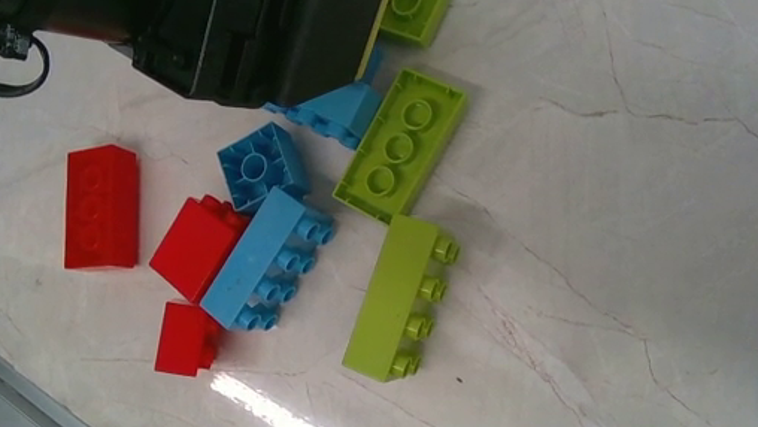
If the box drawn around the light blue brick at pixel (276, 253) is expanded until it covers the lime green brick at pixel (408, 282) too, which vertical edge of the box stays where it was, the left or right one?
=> Left
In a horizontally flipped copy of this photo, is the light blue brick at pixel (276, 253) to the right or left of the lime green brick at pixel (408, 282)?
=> Right
